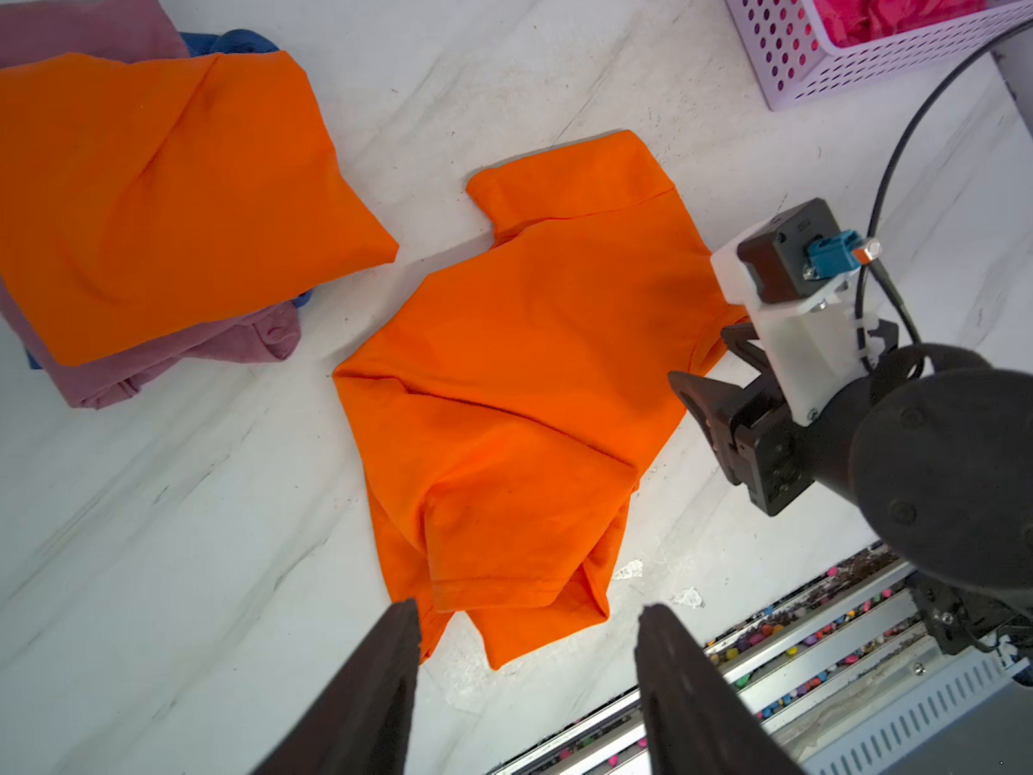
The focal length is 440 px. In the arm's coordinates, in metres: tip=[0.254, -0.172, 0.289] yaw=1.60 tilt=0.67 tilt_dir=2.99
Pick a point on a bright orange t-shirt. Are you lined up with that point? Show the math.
Bright orange t-shirt: pixel (159, 197)
Where the gripper would land, going straight down: (493, 520)
Error right in the picture ~ -0.213 m
Error up in the picture ~ 0.191 m
Picture right, in the arm's axes = (cos(yaw), sin(yaw)) = (cos(1.60), sin(1.60)) = (-0.029, 1.000)
Picture up, in the arm's axes = (-sin(yaw), cos(yaw)) = (-1.000, -0.029)
Move = error right * picture right + error up * picture up = -0.213 * (-0.029, 1.000) + 0.191 * (-1.000, -0.029) = (-0.185, -0.219) m
Goal = tip + move = (0.254, -0.172) + (-0.185, -0.219) = (0.069, -0.391) m
Distance to move = sqrt((-0.185)**2 + (-0.219)**2) = 0.287 m
Lined up (within 0.02 m)? 0.287 >= 0.02, so no
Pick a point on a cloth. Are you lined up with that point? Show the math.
Cloth: pixel (512, 405)
Where the gripper would land, going straight down: (493, 520)
Error right in the picture ~ 0.015 m
Error up in the picture ~ 0.081 m
Picture right, in the arm's axes = (cos(yaw), sin(yaw)) = (cos(1.60), sin(1.60)) = (-0.029, 1.000)
Picture up, in the arm's axes = (-sin(yaw), cos(yaw)) = (-1.000, -0.029)
Move = error right * picture right + error up * picture up = 0.015 * (-0.029, 1.000) + 0.081 * (-1.000, -0.029) = (-0.081, 0.013) m
Goal = tip + move = (0.254, -0.172) + (-0.081, 0.013) = (0.173, -0.159) m
Distance to move = sqrt((-0.081)**2 + 0.013**2) = 0.082 m
Lined up (within 0.02 m)? 0.082 >= 0.02, so no
